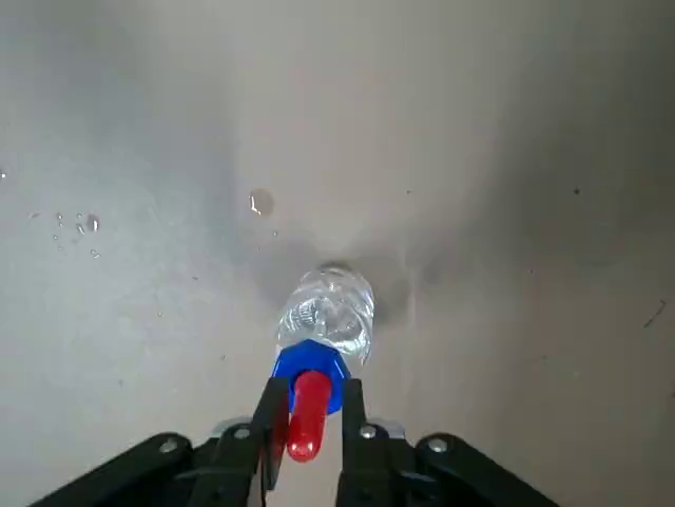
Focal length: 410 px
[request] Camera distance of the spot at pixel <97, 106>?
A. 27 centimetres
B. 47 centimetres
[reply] A
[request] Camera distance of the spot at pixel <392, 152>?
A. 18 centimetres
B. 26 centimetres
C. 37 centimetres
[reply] B
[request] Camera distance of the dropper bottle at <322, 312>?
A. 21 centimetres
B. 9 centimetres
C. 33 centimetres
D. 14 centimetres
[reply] A
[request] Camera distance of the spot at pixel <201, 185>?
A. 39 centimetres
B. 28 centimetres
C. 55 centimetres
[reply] B
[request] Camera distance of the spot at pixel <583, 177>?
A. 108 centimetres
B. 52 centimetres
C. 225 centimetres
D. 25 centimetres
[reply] D
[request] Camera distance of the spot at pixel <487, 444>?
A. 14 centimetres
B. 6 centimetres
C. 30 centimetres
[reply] C
